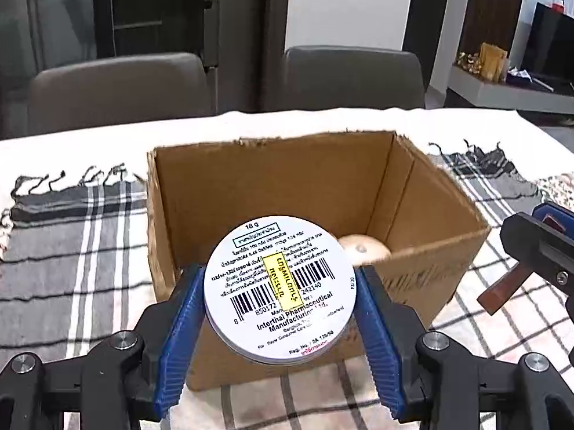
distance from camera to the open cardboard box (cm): 32.9
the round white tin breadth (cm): 4.7
